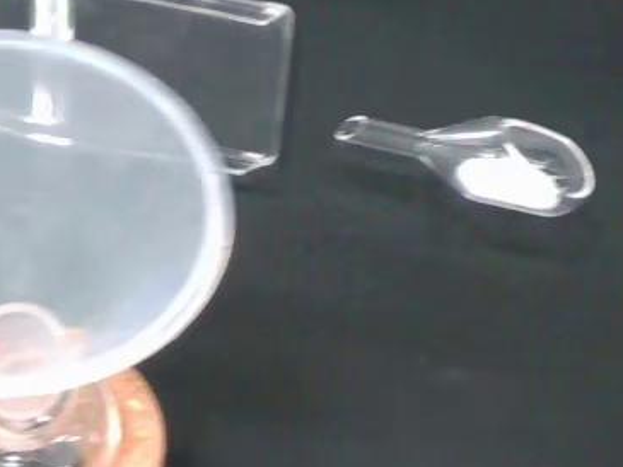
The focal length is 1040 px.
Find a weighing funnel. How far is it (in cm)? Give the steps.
Position in the image: (478, 162)
Edges: (344, 122), (594, 185)
Apparent span = sqrt((594 - 344)^2 + (185 - 122)^2) = 258 px
Physical span ≈ 11.7 cm
Distance = focal length * physical span / apparent span = 1040 * 11.7 / 258 = 47.2 cm
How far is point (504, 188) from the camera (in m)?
0.467
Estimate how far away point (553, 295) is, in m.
0.443
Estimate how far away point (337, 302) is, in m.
0.424
